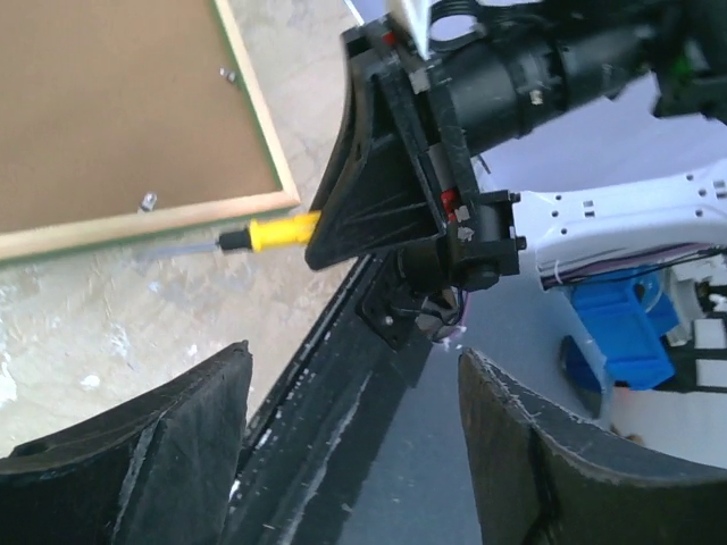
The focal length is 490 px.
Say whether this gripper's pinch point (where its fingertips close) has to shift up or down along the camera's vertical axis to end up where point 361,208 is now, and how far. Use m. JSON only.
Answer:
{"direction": "up", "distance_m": 0.059}

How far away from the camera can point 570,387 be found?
2.592ft

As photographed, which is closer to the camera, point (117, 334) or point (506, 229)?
point (117, 334)

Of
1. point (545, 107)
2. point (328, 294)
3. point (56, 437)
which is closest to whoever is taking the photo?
point (56, 437)

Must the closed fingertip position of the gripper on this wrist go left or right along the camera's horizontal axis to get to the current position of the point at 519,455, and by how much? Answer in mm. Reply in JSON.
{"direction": "right", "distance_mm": 30}

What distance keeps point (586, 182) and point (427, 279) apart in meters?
0.354

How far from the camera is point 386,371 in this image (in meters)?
0.502

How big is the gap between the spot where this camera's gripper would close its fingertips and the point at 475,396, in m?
0.042

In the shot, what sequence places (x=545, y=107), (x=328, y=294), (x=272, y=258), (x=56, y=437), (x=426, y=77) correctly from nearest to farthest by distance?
(x=56, y=437)
(x=426, y=77)
(x=545, y=107)
(x=272, y=258)
(x=328, y=294)

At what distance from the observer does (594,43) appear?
0.728ft

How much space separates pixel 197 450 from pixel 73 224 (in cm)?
27.5

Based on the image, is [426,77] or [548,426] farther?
[426,77]

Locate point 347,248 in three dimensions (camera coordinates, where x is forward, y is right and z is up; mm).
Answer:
(275, -9, 14)

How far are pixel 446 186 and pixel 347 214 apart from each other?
0.054 meters

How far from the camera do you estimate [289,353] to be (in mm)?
424

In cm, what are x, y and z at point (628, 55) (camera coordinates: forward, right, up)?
(22.6, 12.6, 10.3)

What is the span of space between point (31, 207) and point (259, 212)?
16.3 cm

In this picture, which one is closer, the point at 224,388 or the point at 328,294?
the point at 224,388

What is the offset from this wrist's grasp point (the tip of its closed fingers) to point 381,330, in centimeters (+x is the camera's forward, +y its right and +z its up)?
(35.6, 2.1, -3.5)

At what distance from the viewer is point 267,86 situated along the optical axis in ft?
1.597

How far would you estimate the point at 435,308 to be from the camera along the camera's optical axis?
0.568m

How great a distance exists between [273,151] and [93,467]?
1.331ft

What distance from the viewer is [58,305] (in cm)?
31.2

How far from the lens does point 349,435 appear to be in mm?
446

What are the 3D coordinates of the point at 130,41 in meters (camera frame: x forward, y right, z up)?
(0.383, -0.180, 0.179)

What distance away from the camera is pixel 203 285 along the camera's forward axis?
0.385m

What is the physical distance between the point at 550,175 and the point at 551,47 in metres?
0.550
